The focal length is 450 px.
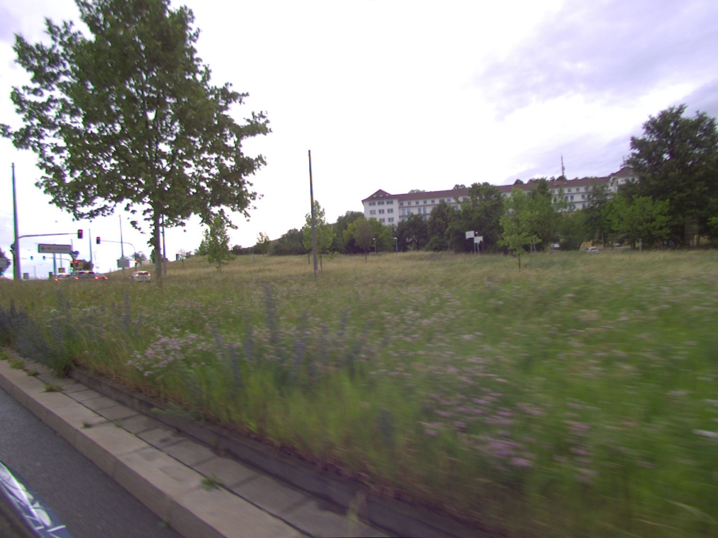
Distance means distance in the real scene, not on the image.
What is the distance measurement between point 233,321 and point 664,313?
18.4 ft

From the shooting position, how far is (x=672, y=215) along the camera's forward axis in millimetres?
45805

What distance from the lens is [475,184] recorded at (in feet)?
231

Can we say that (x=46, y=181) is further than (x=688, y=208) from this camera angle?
No

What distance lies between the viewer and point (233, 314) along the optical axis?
718cm

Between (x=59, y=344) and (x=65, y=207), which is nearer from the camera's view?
(x=59, y=344)

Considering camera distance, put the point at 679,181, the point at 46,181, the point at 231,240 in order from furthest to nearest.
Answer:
the point at 231,240
the point at 679,181
the point at 46,181

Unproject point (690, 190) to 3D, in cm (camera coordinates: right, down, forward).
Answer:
(3167, -726, 4161)

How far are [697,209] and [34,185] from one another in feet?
180

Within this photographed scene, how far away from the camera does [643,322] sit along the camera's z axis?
412 centimetres

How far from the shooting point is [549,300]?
5754 millimetres

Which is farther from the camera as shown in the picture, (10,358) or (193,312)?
(10,358)

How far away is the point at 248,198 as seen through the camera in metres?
16.8

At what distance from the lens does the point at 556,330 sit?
15.3ft

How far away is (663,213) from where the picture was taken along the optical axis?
4348 centimetres

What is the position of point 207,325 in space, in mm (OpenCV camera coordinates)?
(-2273, 835, 6841)

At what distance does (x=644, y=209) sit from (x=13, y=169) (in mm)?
63818

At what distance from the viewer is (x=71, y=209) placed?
45.5ft

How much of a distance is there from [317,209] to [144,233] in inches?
1126

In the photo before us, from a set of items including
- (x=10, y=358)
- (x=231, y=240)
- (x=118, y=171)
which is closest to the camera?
(x=10, y=358)

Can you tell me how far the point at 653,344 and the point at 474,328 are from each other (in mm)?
1883

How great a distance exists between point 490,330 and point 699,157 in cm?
4940

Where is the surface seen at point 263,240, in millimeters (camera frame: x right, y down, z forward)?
(-16563, -4884, 78271)
